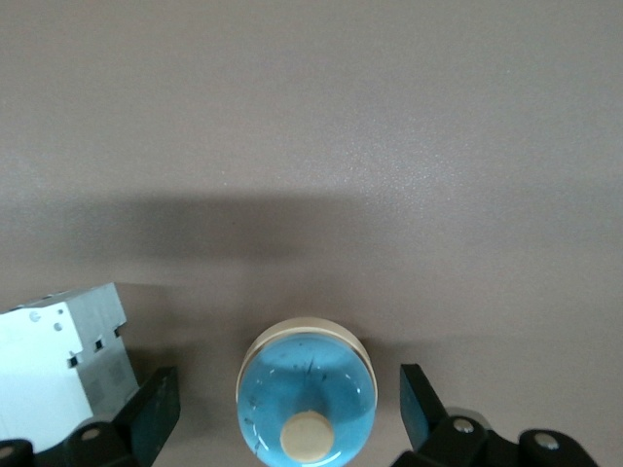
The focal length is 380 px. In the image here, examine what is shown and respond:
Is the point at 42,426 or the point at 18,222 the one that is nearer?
the point at 42,426

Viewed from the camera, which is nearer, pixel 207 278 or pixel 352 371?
pixel 352 371

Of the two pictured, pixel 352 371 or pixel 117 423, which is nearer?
pixel 117 423

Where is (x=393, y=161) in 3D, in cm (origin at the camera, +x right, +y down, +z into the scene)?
(3.6, -3.3, 16.8)

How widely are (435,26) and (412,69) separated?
2.1cm

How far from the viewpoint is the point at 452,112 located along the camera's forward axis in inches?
6.54

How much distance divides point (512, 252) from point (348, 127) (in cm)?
9.4

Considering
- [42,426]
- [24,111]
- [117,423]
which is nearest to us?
[117,423]

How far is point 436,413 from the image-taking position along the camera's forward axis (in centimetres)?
11.4

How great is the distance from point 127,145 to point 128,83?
2.7 centimetres

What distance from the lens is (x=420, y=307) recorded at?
17.5cm

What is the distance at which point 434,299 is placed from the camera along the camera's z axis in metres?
0.174

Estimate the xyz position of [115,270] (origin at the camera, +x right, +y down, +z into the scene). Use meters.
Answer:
(-0.091, 0.017, 0.172)

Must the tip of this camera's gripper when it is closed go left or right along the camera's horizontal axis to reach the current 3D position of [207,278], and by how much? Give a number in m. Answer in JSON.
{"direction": "left", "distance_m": 0.038}

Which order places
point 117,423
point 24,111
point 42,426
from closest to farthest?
point 117,423 → point 42,426 → point 24,111

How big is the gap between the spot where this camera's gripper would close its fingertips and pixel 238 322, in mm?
33

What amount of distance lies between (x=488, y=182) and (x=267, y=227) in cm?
10.2

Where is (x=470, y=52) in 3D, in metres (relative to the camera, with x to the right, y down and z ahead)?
(0.069, -0.080, 0.164)

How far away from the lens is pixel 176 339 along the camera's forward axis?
0.577 feet

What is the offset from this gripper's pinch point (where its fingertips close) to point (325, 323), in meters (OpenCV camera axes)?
(0.016, -0.019, 0.008)

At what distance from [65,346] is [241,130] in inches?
4.38

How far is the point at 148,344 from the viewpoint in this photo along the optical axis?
17.6 cm

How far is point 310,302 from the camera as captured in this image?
0.573 ft

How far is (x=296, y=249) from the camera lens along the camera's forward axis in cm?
17.2

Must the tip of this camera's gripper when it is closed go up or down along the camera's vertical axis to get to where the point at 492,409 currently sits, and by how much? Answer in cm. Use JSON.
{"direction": "down", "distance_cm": 2.4}

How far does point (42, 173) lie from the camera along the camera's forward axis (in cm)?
16.8

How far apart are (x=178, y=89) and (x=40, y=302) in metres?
0.107
